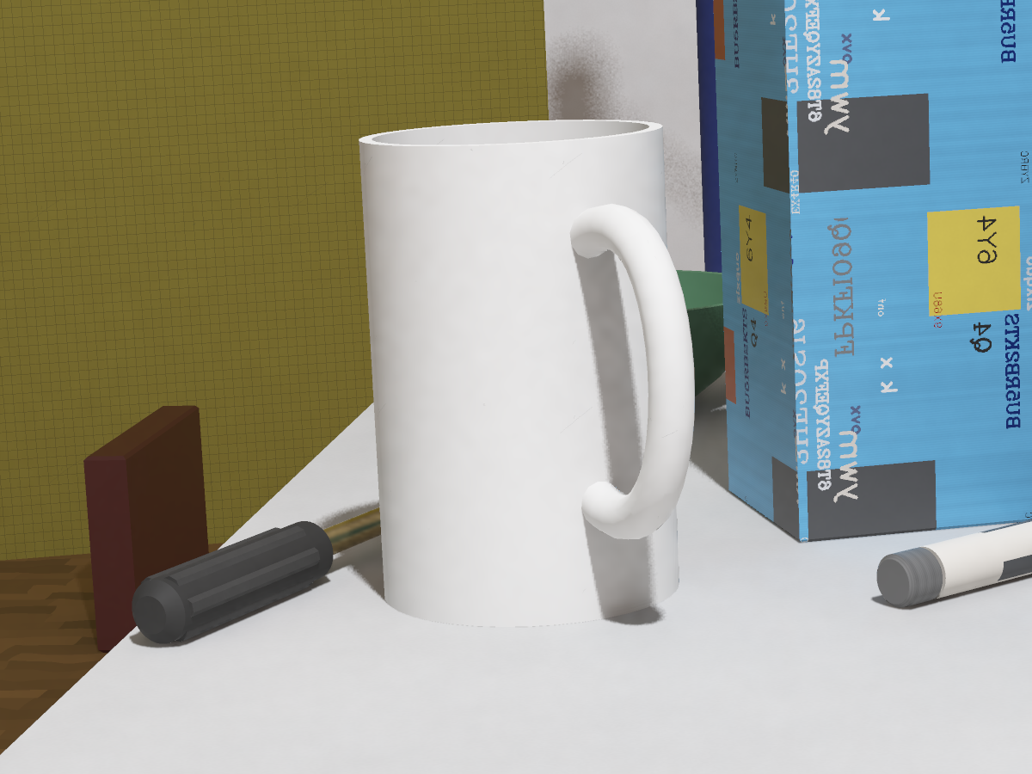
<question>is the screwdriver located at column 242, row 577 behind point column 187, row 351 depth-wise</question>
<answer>no</answer>
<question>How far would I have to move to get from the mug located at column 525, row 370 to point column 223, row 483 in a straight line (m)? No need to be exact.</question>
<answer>approximately 2.9 m</answer>
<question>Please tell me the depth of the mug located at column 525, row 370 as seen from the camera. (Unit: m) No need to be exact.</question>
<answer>approximately 0.6 m</answer>
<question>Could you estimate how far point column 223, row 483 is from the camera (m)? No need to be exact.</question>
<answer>approximately 3.5 m</answer>
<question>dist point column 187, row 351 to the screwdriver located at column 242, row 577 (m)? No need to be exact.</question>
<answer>approximately 2.9 m</answer>
